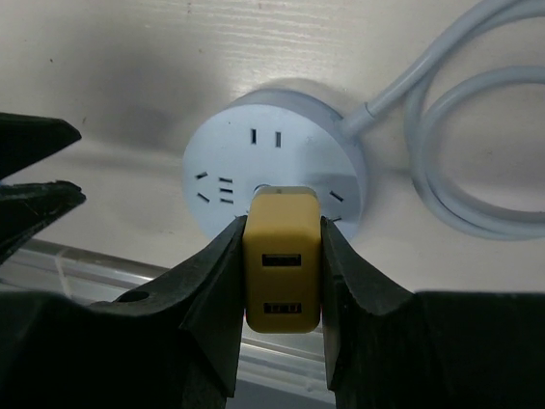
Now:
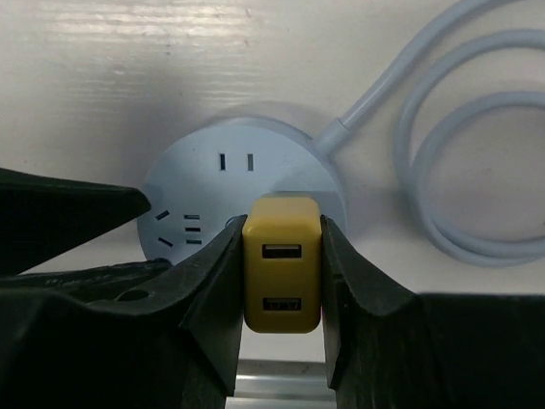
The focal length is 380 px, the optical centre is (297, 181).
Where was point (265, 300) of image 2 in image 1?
moved
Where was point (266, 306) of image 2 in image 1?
moved
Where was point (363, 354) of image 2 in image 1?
on the gripper
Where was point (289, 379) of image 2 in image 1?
hidden
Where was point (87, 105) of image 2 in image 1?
[134, 57]
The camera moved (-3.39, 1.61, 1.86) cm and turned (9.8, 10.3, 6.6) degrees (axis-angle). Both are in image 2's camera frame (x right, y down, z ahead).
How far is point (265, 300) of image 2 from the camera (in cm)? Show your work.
Match in image 1: it moved, so can't triangulate
Depth by eye: about 12.3 cm
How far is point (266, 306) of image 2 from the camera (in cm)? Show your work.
Match in image 1: it moved, so can't triangulate
Depth by eye: about 12.4 cm
